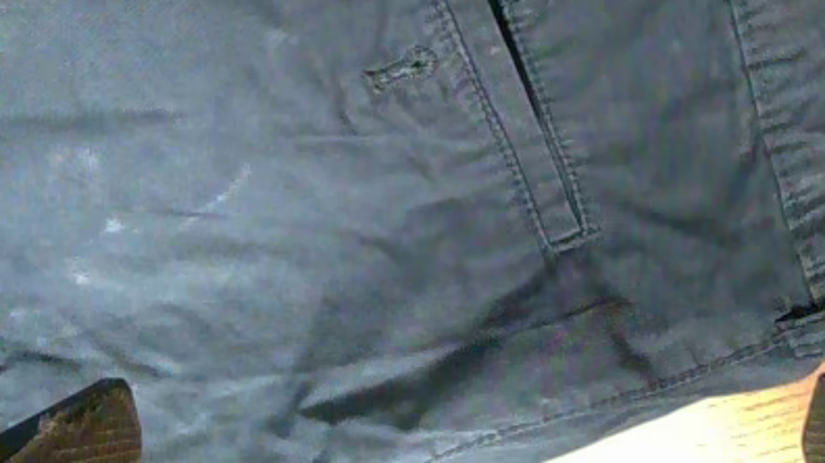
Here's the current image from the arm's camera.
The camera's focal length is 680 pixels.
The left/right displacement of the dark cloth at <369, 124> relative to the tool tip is 1.2 in to the left.
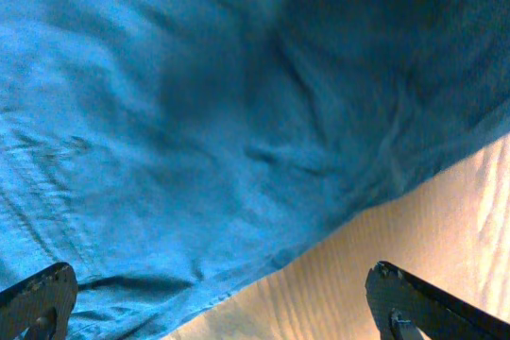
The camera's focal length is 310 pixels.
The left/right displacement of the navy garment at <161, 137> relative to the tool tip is 1.2 in to the left.
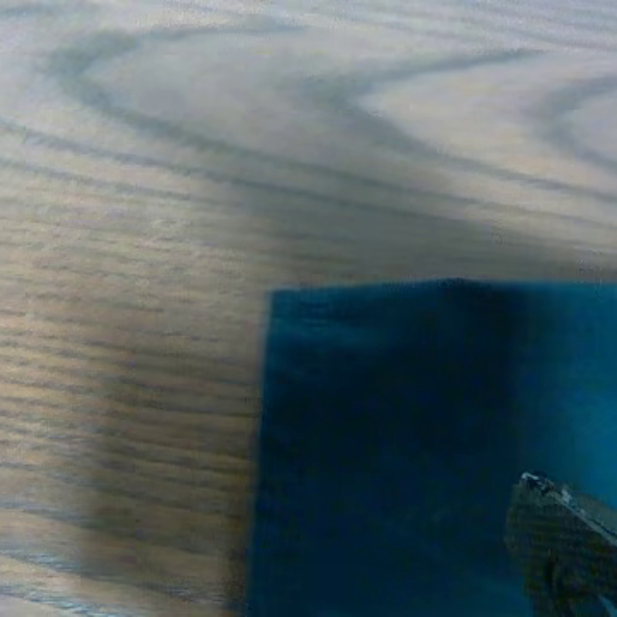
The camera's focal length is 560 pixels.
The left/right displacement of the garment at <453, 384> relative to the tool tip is 2.7 in to the right.
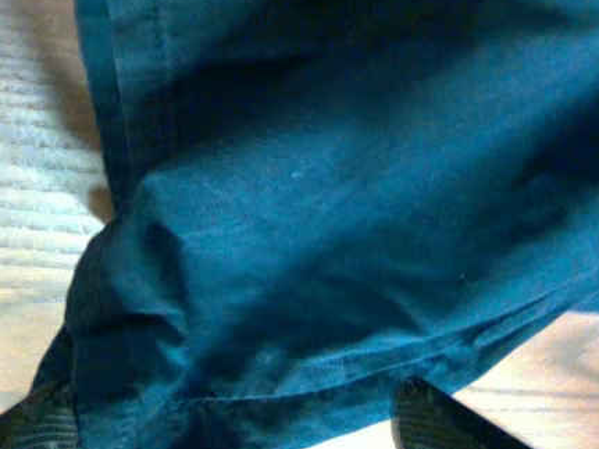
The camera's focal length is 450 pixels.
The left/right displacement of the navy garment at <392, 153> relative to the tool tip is 1.5 in to the right.
